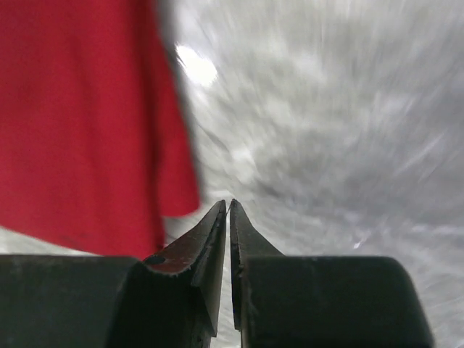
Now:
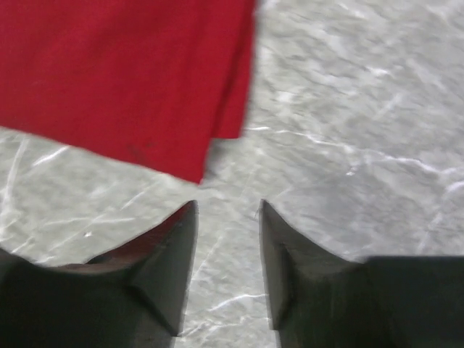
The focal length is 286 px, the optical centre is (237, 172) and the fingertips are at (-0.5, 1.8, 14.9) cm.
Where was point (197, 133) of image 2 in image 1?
[134, 219]
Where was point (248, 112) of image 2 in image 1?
[200, 173]
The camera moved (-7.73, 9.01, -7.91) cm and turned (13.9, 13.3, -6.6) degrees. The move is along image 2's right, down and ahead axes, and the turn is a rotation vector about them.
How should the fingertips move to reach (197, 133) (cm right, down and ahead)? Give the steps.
Same point in image 1: (134, 219)
Lens distortion: small
With the camera's turn undone = (134, 219) rotated by (-13.9, -13.3, 6.6) degrees = (28, 287)
Disparity in x = 28 − 197 = -169 px
Pixels from centre = 28 − 237 = -209 px
Depth = (focal length × move right − pixels from centre × move ahead) ÷ disparity = (286 × (-7.73) − (-209) × (-7.91)) ÷ (-169) = (-2210.78 − 1653.19) ÷ (-169) = -3863.97 ÷ (-169) = 22.9 cm
Right of the camera = (x − centre x) × depth ÷ focal length = (197 − 237) × 22.9 ÷ 286 = -3.2 cm
Down from the camera = (y − centre y) × depth ÷ focal length = (133 − 172) × 22.9 ÷ 286 = -3.1 cm
From the fingertips = (right, down, depth) − fingertips = (-3.2, -3.1, 22.9) − (-0.5, 1.8, 14.9) = (-2.7, -4.9, 8.0) cm
Would closing now pinch that exact spot? no
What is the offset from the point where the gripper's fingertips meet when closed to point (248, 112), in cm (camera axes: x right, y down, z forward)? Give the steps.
Same point in image 1: (200, 173)
Lens distortion: small
With the camera's turn undone = (200, 173) rotated by (-13.9, -13.3, 6.6) degrees = (123, 237)
Disparity in x = 123 − 248 = -125 px
Pixels from centre = 123 − 237 = -114 px
Depth = (focal length × move right − pixels from centre × move ahead) ÷ disparity = (286 × (-7.73) − (-114) × (-7.91)) ÷ (-125) = (-2210.78 − 901.74) ÷ (-125) = -3112.52 ÷ (-125) = 24.9 cm
Right of the camera = (x − centre x) × depth ÷ focal length = (248 − 237) × 24.9 ÷ 286 = 1.0 cm
Down from the camera = (y − centre y) × depth ÷ focal length = (112 − 172) × 24.9 ÷ 286 = -5.2 cm
From the fingertips = (right, down, depth) − fingertips = (1.0, -5.2, 24.9) − (-0.5, 1.8, 14.9) = (1.5, -7.0, 10.0) cm
Would closing now pinch that exact spot? no
